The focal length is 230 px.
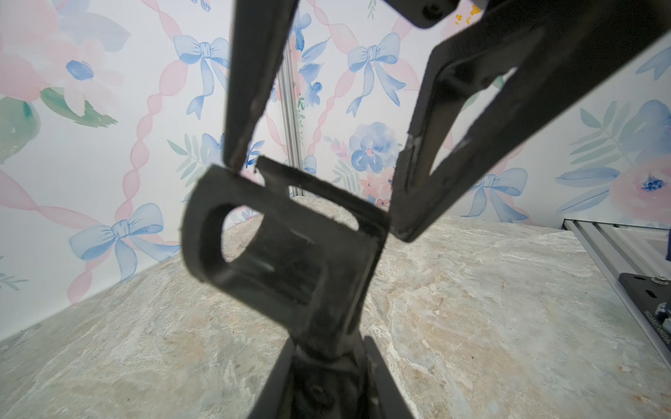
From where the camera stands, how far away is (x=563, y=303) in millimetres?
298

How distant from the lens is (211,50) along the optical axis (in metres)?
0.548

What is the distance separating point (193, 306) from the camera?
0.352m

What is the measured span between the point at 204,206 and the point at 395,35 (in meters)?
0.651

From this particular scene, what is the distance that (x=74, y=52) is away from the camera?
1.218ft

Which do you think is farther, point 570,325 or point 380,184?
point 380,184

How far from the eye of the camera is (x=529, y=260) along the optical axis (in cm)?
38.4

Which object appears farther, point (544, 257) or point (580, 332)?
point (544, 257)

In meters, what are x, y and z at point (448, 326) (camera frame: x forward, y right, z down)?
(0.282, 0.142, 0.128)

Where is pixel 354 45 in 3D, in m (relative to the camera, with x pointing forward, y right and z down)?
(0.606, 0.062, -0.404)

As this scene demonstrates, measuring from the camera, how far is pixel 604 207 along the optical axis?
1.520ft

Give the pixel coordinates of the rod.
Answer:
[327, 337]

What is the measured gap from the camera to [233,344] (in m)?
0.284

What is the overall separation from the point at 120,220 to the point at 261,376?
0.408 meters

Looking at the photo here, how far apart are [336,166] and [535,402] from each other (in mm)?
636

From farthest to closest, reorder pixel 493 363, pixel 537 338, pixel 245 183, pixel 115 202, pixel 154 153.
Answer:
pixel 154 153 > pixel 115 202 > pixel 537 338 > pixel 493 363 > pixel 245 183

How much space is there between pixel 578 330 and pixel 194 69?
76.5cm

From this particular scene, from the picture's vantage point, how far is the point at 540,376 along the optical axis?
222mm
